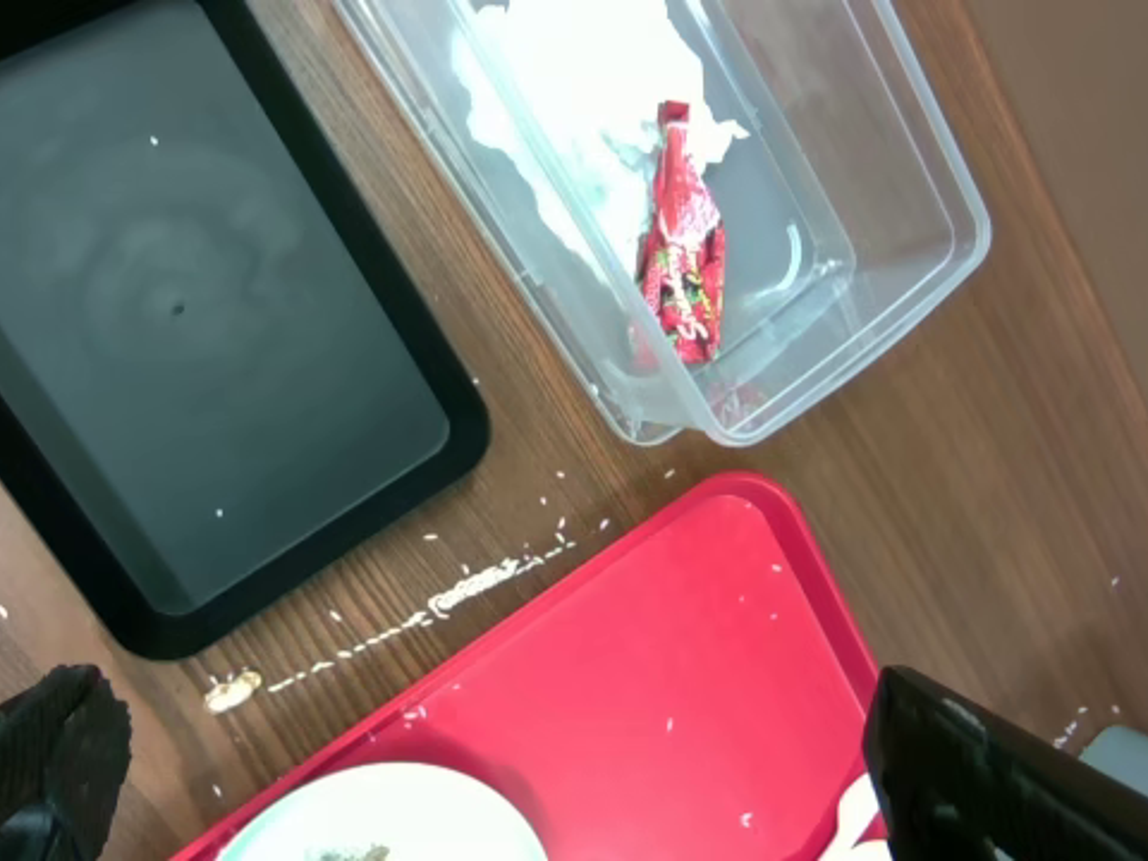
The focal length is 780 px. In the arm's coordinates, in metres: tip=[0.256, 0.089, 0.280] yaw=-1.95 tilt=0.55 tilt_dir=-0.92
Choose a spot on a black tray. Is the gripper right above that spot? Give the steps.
Black tray: at (120, 261)
Spot straight below the gripper: (310, 503)
Offset right in the image ≈ -0.086 m
Offset up in the image ≈ 0.111 m
Image right, in the arm's axes = (cos(yaw), sin(yaw)) = (cos(-1.95), sin(-1.95)) = (-0.370, -0.929)
Image up, in the arm's axes = (-sin(yaw), cos(yaw)) = (0.929, -0.370)
Move = offset right × image right + offset up × image up = -0.086 × (-0.370, -0.929) + 0.111 × (0.929, -0.370) = (0.135, 0.039) m
Target = tip + move = (0.256, 0.089) + (0.135, 0.039) = (0.391, 0.128) m
Length of the move = √(0.135² + 0.039²) = 0.141 m
Lined up (within 0.02 m)? 0.141 ≥ 0.02, so no
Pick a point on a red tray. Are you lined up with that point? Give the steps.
Red tray: at (651, 706)
Spot straight below the gripper: (310, 503)
Offset right in the image ≈ 0.186 m
Offset up in the image ≈ -0.116 m
Image right, in the arm's axes = (cos(yaw), sin(yaw)) = (cos(-1.95), sin(-1.95)) = (-0.370, -0.929)
Image up, in the arm's axes = (-sin(yaw), cos(yaw)) = (0.929, -0.370)
Move = offset right × image right + offset up × image up = 0.186 × (-0.370, -0.929) + (-0.116) × (0.929, -0.370) = (-0.177, -0.130) m
Target = tip + move = (0.256, 0.089) + (-0.177, -0.130) = (0.079, -0.041) m
Length of the move = √((-0.177)² + (-0.130)²) = 0.220 m
Lined up (within 0.02 m)? 0.220 ≥ 0.02, so no
